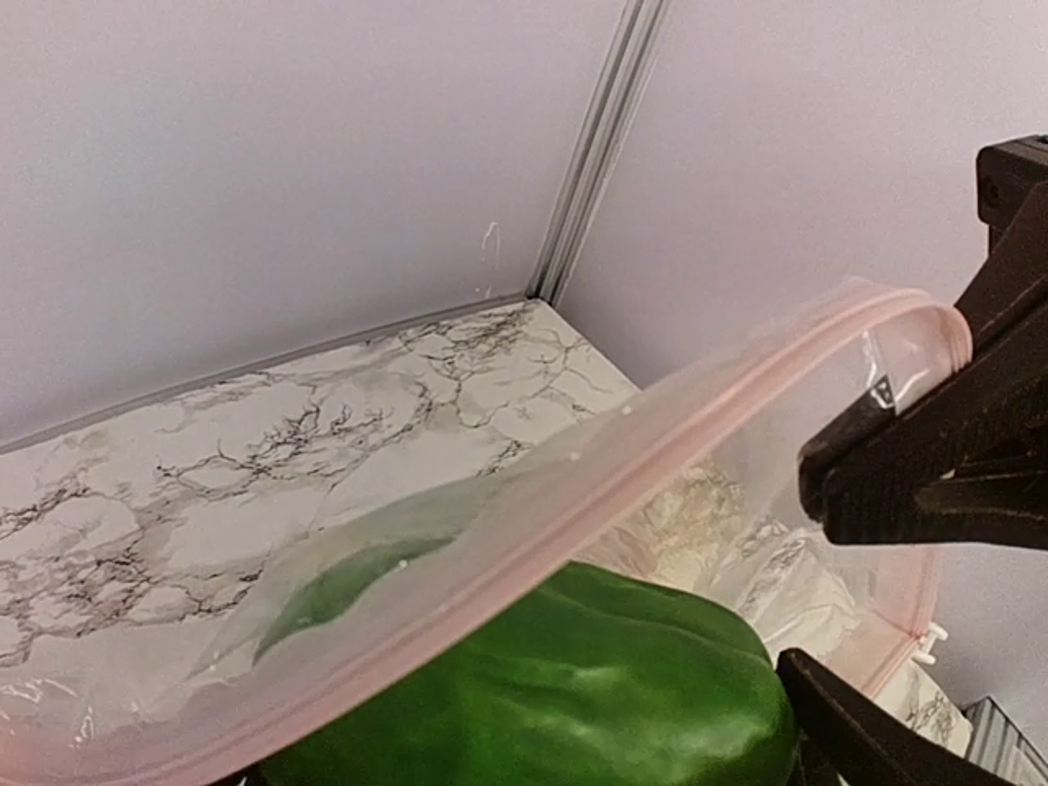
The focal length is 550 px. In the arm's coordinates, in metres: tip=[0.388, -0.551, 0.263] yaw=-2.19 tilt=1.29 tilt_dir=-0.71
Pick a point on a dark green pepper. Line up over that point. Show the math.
Dark green pepper: at (559, 688)
Going straight down, the gripper lands at: (539, 691)
Offset right in the picture ≈ -0.005 m, after correcting for the viewing angle (in raw pixels, the point is right of the landing spot)
Offset up in the picture ≈ -0.008 m
Picture right, in the arm's axes = (cos(yaw), sin(yaw)) = (cos(-2.19), sin(-2.19)) = (-0.580, -0.814)
Picture up, in the arm's axes = (-sin(yaw), cos(yaw)) = (0.814, -0.580)
Move = offset right × picture right + offset up × picture up = -0.005 × (-0.580, -0.814) + (-0.008) × (0.814, -0.580) = (-0.004, 0.009) m
Target = tip + move = (0.388, -0.551) + (-0.004, 0.009) = (0.384, -0.542) m
Distance to move = √((-0.004)² + 0.009²) = 0.010 m
Lined up already (within 0.02 m)? 0.010 < 0.02, so yes
